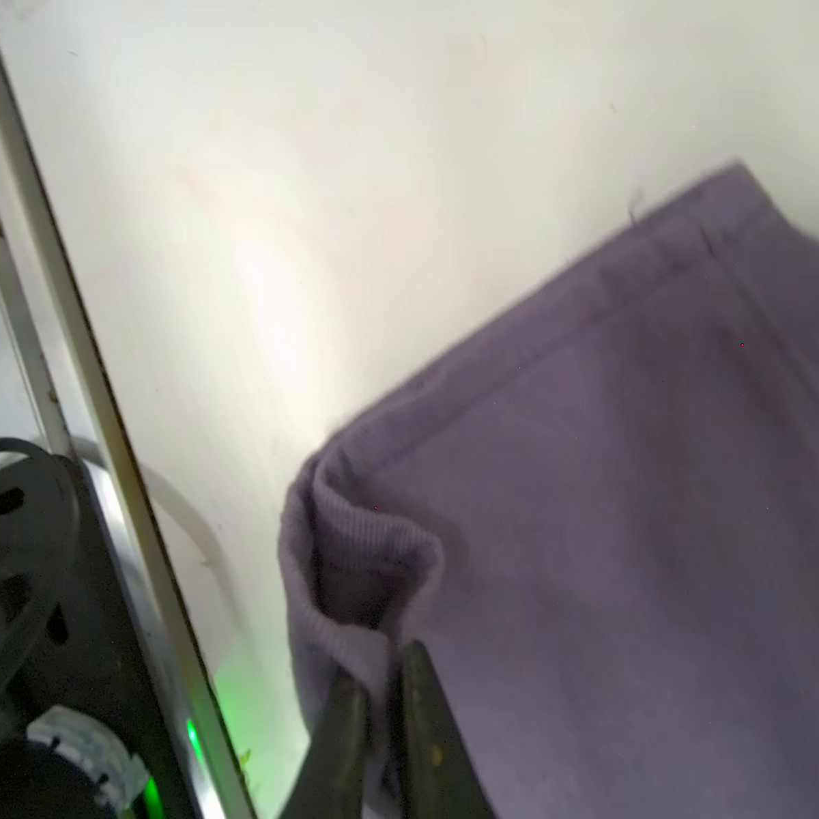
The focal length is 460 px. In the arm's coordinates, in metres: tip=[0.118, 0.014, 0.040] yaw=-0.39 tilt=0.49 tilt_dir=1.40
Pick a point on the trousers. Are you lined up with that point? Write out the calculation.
Trousers: at (722, 497)
Going straight down, the gripper lands at: (380, 661)
Error right in the picture ≈ 0.084 m
Error up in the picture ≈ 0.028 m
Picture right, in the arm's axes = (cos(yaw), sin(yaw)) = (cos(-0.39), sin(-0.39)) = (0.925, -0.380)
Picture up, in the arm's axes = (-sin(yaw), cos(yaw)) = (0.380, 0.925)
Move = error right × picture right + error up × picture up = 0.084 × (0.925, -0.380) + 0.028 × (0.380, 0.925) = (0.088, -0.006) m
Goal = tip + move = (0.118, 0.014) + (0.088, -0.006) = (0.206, 0.008) m
Distance to move = √(0.088² + (-0.006)²) = 0.088 m
Lined up (within 0.02 m)? 0.088 ≥ 0.02, so no
